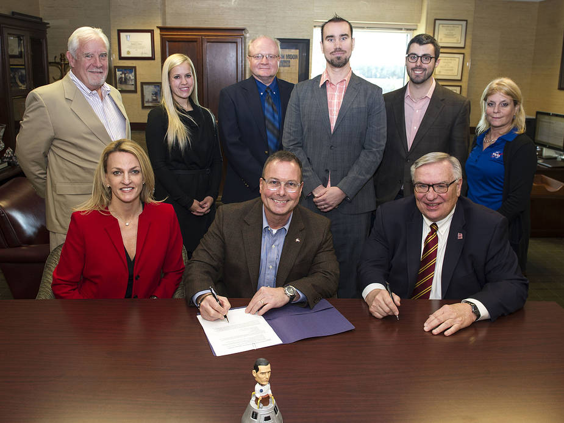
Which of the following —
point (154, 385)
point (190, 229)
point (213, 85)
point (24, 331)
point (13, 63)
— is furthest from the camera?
point (213, 85)

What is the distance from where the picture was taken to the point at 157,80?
7010mm

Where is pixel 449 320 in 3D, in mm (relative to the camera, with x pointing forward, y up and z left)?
(1750, -391, -597)

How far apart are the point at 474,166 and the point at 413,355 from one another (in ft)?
6.80

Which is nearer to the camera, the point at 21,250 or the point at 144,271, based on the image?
the point at 144,271

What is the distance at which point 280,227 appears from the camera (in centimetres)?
229

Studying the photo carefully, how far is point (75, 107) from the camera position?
8.90ft

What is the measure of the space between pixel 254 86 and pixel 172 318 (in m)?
1.99

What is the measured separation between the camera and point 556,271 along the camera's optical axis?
189 inches

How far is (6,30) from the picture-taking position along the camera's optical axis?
5.10 m

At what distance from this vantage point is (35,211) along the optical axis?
11.0 ft

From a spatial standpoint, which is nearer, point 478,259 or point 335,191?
point 478,259

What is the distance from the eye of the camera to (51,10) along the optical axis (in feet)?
22.7

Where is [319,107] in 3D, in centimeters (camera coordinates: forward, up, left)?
(305, 65, -23)

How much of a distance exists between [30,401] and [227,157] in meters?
2.26

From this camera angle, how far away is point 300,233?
225 cm

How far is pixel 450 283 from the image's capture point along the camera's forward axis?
2.17 m

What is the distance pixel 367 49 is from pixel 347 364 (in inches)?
272

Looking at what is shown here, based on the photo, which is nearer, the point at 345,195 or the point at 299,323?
the point at 299,323

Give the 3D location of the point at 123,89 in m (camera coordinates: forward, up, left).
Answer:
(7.03, 1.76, 2.29)

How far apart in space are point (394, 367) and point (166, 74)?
247cm

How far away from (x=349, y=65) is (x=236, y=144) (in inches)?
35.8

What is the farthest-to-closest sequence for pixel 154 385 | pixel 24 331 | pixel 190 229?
pixel 190 229 > pixel 24 331 > pixel 154 385
